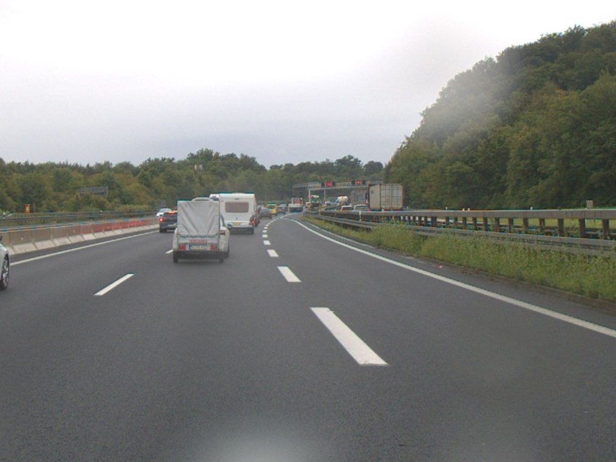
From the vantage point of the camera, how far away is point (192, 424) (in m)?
7.13

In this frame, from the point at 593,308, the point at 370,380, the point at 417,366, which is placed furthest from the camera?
the point at 593,308

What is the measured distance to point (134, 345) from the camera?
36.7 feet

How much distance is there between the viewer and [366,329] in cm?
1310

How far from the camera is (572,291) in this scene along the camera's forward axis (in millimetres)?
18517

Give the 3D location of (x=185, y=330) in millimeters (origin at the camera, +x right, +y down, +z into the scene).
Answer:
(-1610, 1239, 12783)

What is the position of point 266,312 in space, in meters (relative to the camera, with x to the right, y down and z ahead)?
(-0.64, 1.20, 15.01)

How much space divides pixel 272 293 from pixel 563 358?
8617 millimetres

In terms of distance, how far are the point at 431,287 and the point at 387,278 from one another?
119 inches

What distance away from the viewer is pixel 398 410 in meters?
7.81

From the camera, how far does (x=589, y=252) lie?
19915mm

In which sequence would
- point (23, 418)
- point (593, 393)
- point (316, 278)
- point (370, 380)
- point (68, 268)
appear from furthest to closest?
point (68, 268)
point (316, 278)
point (370, 380)
point (593, 393)
point (23, 418)

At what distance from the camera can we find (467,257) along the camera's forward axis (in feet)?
90.4

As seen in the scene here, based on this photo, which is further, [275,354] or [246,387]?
[275,354]

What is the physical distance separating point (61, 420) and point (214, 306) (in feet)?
28.0

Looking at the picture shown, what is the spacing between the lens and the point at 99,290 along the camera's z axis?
1884 centimetres

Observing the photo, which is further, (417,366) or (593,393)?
(417,366)

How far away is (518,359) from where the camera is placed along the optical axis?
34.9 feet

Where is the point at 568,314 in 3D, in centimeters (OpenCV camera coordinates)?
(399, 122, 1532)

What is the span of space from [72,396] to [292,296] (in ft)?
33.1

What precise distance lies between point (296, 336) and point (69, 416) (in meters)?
5.16

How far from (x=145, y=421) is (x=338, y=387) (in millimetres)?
2070

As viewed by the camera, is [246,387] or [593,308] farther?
[593,308]
